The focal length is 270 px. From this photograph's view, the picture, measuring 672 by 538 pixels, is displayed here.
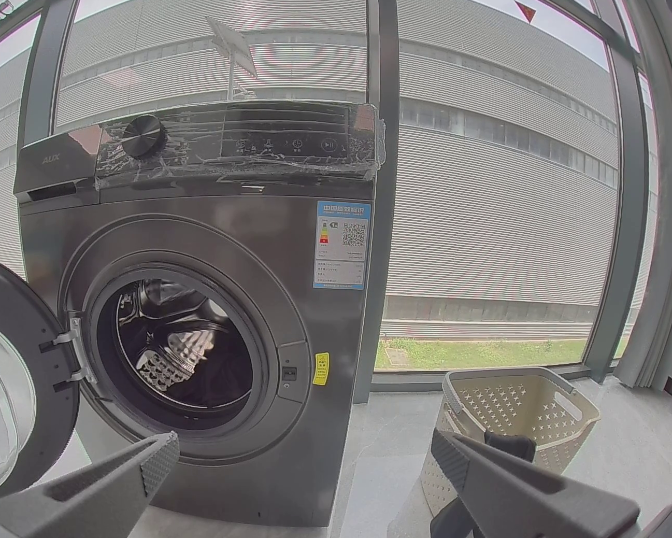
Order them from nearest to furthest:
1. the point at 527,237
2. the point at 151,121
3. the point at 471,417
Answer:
the point at 151,121 → the point at 471,417 → the point at 527,237

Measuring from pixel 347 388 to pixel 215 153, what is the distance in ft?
1.23

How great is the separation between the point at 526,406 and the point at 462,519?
44.1 centimetres

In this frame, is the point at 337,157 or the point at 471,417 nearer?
the point at 337,157

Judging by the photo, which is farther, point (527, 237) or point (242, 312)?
point (527, 237)

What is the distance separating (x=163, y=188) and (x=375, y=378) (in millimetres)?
1057

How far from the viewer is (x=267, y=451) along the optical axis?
396 mm

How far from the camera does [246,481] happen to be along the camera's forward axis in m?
0.41

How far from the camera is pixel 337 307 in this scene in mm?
358

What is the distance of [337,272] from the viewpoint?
34.8 cm

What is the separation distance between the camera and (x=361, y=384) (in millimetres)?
981

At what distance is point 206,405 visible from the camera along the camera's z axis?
453 millimetres

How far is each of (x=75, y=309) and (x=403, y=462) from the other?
94.3cm

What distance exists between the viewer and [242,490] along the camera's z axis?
0.41 metres

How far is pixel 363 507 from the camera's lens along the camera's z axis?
54.6cm

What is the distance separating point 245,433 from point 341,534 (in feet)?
1.31

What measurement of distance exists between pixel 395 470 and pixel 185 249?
32.50 inches

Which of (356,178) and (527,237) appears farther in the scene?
(527,237)

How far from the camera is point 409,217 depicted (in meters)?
0.98

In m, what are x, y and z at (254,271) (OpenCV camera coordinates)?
(-0.106, 0.003, 0.340)

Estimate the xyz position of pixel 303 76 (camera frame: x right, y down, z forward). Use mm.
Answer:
(-96, -700, 870)

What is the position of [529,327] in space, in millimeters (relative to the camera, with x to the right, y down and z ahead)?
(979, 266, 1188)

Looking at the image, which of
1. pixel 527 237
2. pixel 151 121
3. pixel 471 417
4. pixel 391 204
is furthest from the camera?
pixel 527 237
